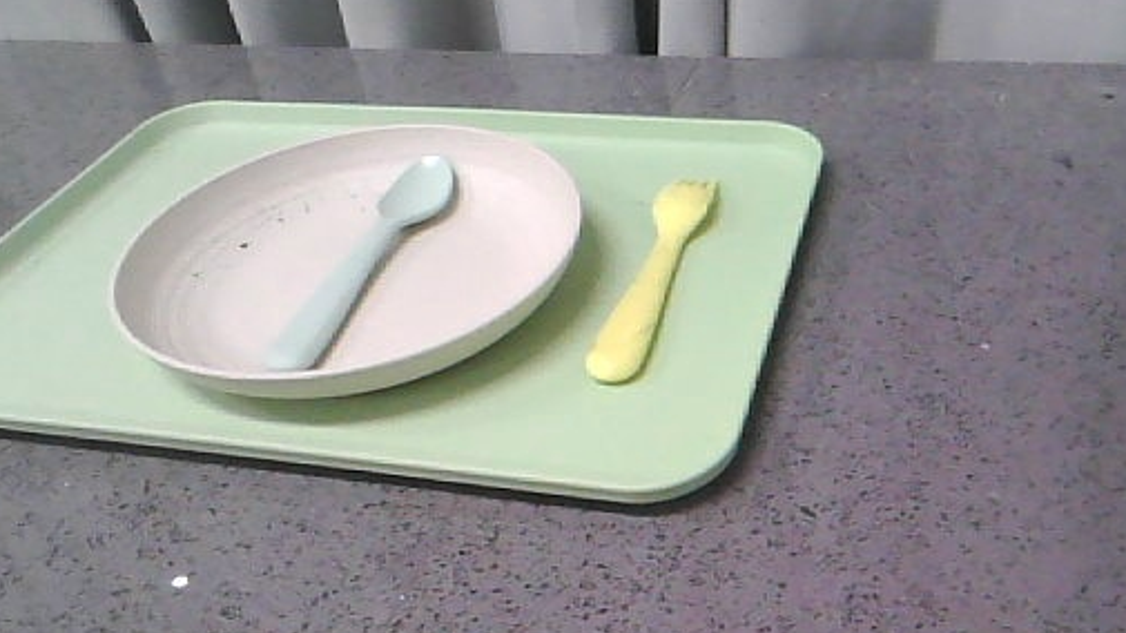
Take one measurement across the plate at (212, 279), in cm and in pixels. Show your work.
True size ≈ 19.3 cm
Edge pixels: (113, 316), (581, 212)
Apparent size = sqrt((581 - 113)^2 + (316 - 212)^2) = 479 px
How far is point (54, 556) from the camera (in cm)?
38.5
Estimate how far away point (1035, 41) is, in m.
0.613
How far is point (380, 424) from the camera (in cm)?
42.0
